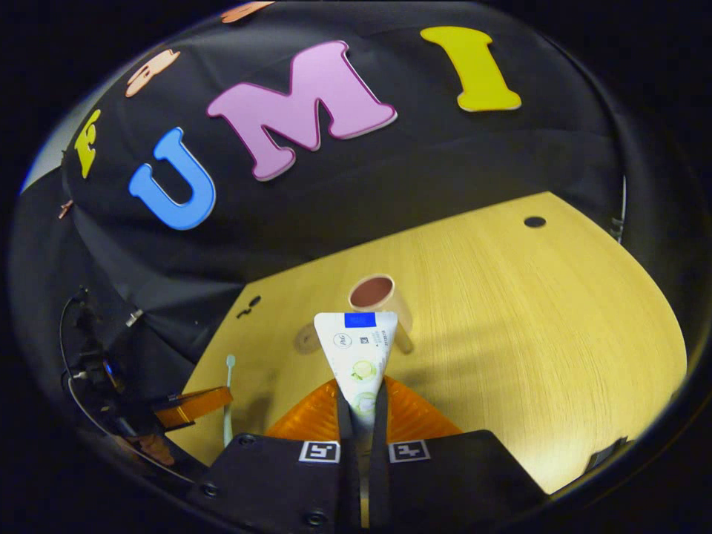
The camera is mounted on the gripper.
- Which is closer: the toothpaste near (356, 356), the surface at (479, 426)? Answer in a sentence.
- In this photo, of the toothpaste near (356, 356) and the surface at (479, 426), the one closer to the camera is the toothpaste near (356, 356).
- Could you figure out which of the surface at (225, 298) and the surface at (397, 414) is farther away? Answer in a sentence.
- Between the surface at (397, 414) and the surface at (225, 298), the one that lies farther from the camera is the surface at (225, 298).
- What is the Euclidean distance between the surface at (521, 205) and the toothpaste near (356, 356) (metres)? Answer in a sentence.
- Going straight from the surface at (521, 205) to the toothpaste near (356, 356) covers 0.604 metres.
